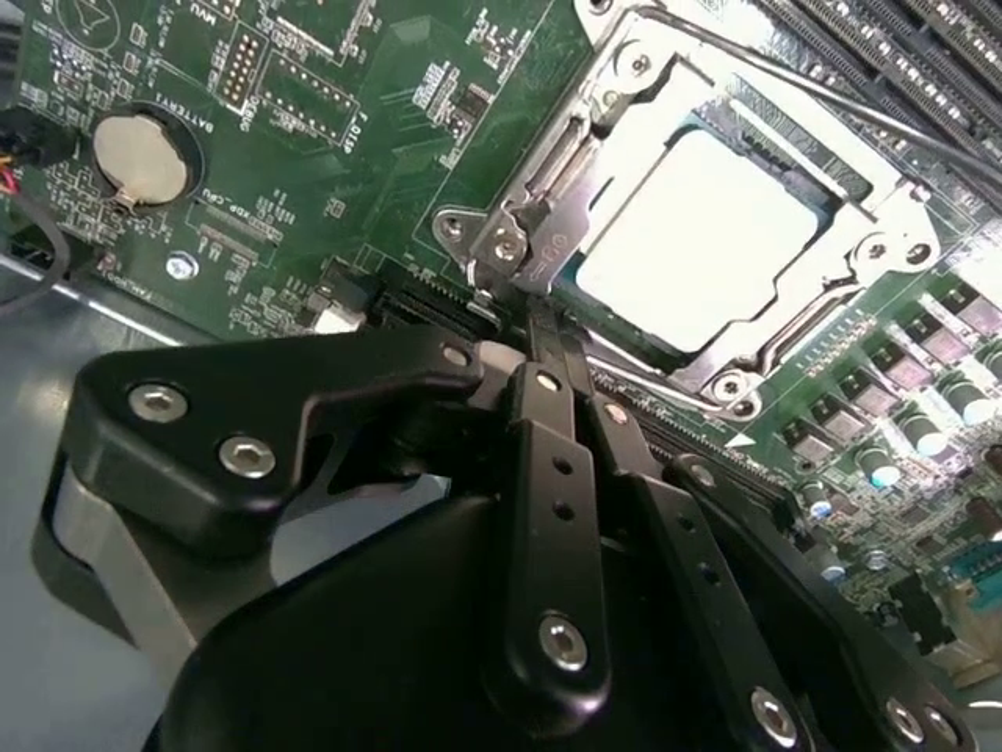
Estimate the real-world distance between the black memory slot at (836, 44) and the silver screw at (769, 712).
roughly 12.0 cm

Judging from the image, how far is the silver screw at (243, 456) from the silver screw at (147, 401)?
That's roughly 1.3 cm.

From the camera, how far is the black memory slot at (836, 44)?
The black memory slot at (836, 44) sits about 12.0 cm away.

